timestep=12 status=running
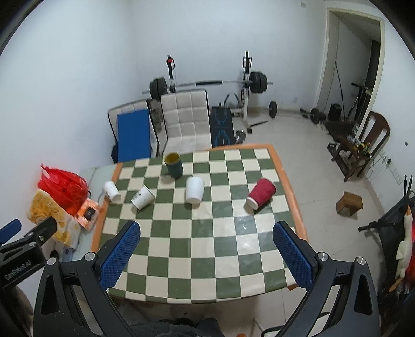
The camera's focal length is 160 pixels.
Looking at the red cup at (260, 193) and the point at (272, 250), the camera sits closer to the point at (272, 250).
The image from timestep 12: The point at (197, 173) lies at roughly 0.720 m from the camera.
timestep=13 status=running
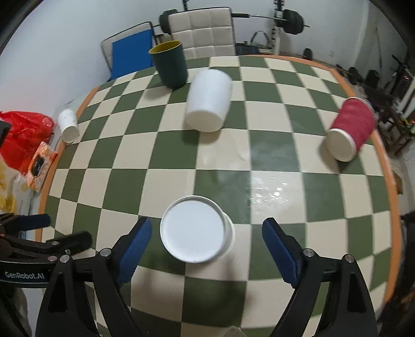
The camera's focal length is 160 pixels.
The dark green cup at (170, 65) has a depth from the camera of 0.266 m.
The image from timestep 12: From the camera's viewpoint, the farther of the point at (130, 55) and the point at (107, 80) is the point at (130, 55).
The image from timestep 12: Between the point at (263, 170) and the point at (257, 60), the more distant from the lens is the point at (257, 60).
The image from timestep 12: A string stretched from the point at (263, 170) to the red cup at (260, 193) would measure 0.191 m.
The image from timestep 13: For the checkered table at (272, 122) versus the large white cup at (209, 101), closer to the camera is the large white cup.
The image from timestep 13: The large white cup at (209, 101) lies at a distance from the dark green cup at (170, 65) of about 0.155 m.
